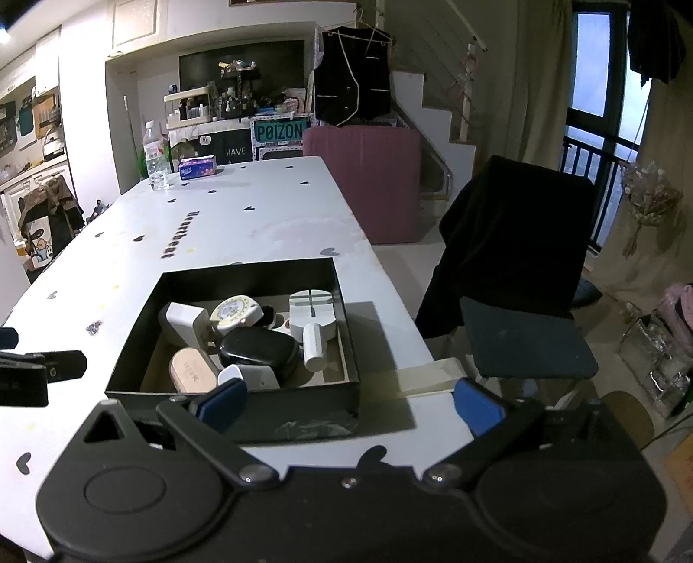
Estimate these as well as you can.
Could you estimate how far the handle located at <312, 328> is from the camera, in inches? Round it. Close to 12 in.
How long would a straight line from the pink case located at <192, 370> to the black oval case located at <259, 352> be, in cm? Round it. I'd say 6 cm.
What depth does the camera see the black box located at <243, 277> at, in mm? I'd say 340 mm.
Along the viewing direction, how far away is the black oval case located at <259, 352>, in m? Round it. Depth: 0.28 m.
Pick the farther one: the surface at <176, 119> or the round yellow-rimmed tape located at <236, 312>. The more distant is the surface at <176, 119>.
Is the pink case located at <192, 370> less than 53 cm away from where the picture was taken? yes
